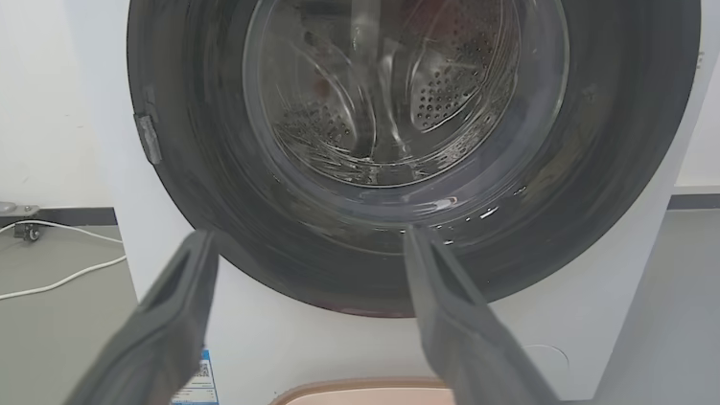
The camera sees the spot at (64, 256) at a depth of 103.7 cm.
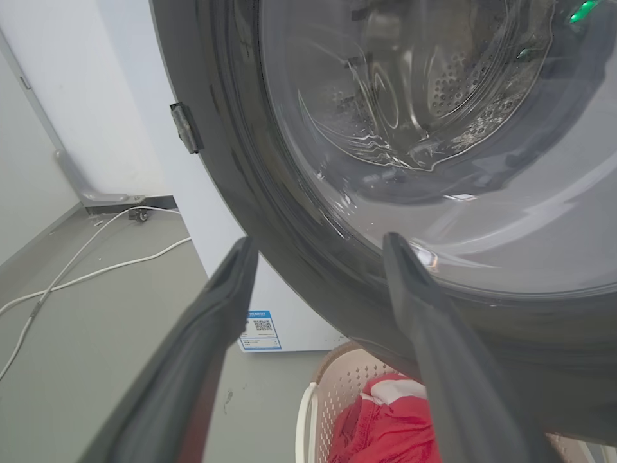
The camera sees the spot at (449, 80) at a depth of 32.3 cm.
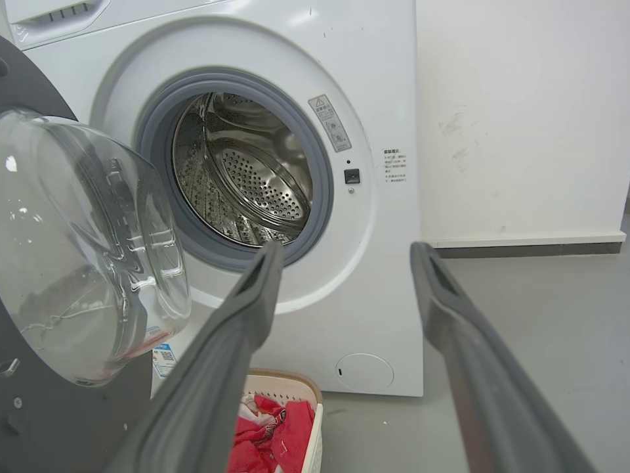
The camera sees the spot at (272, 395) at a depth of 61.1 cm.
